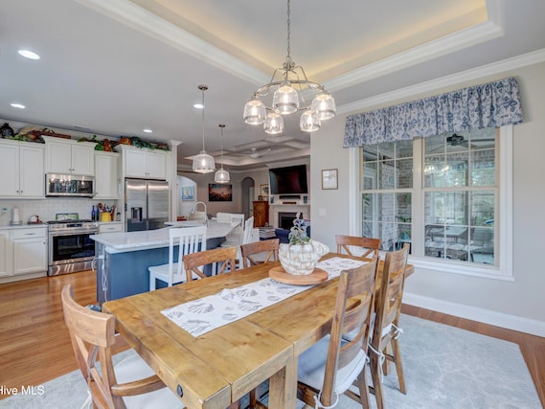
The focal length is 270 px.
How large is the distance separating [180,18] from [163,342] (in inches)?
102

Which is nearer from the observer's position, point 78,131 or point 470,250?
point 470,250

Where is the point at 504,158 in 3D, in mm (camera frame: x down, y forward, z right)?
(-462, 2822, 2325)

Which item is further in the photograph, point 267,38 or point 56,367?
point 267,38

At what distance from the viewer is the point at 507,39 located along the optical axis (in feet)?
7.89

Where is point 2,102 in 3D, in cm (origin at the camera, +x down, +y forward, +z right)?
(-138, 355, -365)

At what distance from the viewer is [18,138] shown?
4.30 meters

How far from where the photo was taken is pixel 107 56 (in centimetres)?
250

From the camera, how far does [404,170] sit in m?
3.55

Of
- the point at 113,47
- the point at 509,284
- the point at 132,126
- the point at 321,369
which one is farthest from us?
the point at 132,126

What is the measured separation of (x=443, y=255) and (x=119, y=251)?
11.8 ft

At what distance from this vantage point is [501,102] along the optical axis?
275 centimetres

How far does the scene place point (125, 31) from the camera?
7.00 feet

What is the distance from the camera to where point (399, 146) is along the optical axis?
141 inches

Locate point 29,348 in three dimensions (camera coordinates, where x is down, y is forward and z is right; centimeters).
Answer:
(127, 233, -215)

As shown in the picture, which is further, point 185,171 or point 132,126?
point 185,171

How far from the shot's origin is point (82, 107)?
150 inches

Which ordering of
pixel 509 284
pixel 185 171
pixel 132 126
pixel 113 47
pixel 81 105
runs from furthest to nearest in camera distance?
pixel 185 171, pixel 132 126, pixel 81 105, pixel 509 284, pixel 113 47

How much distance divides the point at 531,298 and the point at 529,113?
1.77m

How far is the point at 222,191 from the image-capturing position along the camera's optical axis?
36.4ft

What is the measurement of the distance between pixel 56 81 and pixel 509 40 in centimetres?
451

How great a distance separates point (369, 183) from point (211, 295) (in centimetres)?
297

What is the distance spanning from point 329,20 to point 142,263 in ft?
9.97
